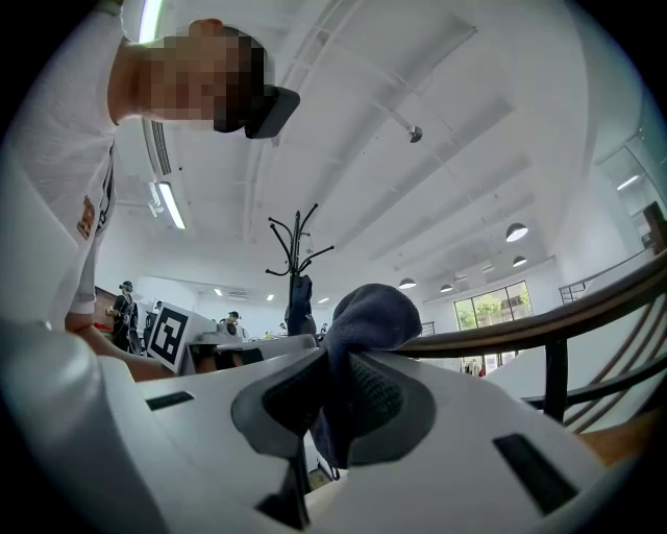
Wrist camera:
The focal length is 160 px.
The depth at the coat stand at pixel x=296, y=245 is 0.82 m.
The distance between the lens and the dark blue cloth at pixel x=365, y=319 is 0.10 m.
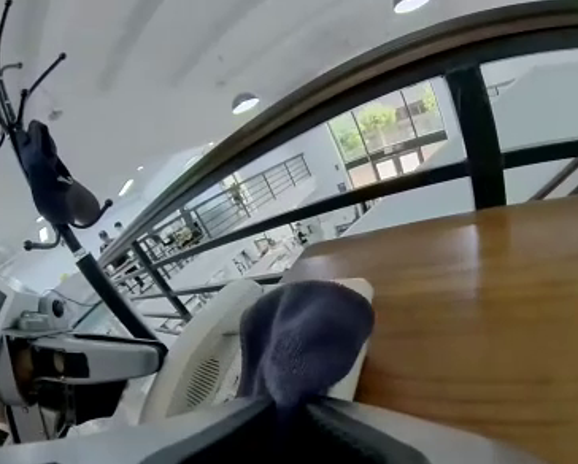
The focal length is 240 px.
The depth at pixel x=232, y=429 is 0.06 m.
The distance between the lens and pixel x=75, y=407 is 0.14 m.
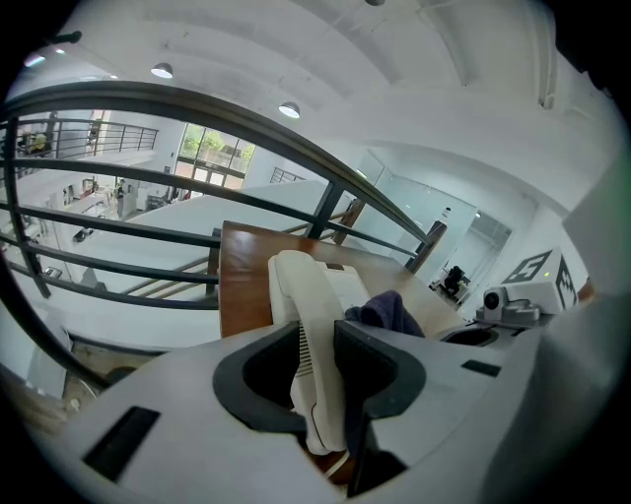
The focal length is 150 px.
The depth at pixel x=383, y=132 is 2.52 m.
The distance between the lens and pixel x=423, y=223 is 3.51 m.
